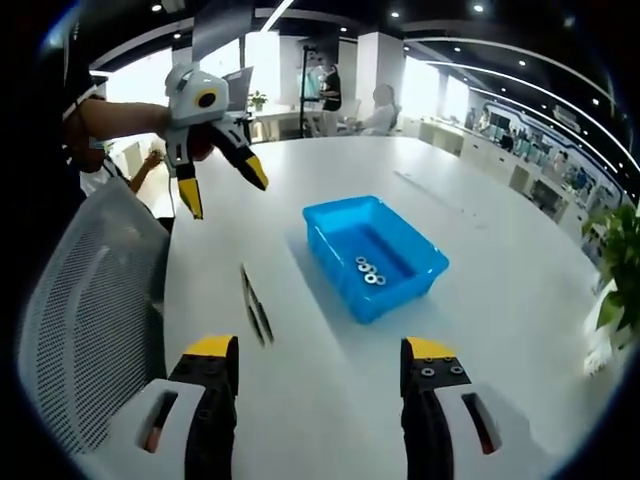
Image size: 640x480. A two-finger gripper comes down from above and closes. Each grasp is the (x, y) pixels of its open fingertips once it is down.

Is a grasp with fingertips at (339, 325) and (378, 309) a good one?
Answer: No

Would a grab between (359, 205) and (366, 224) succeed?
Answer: Yes

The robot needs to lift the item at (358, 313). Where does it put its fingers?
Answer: [[313, 277], [342, 253]]

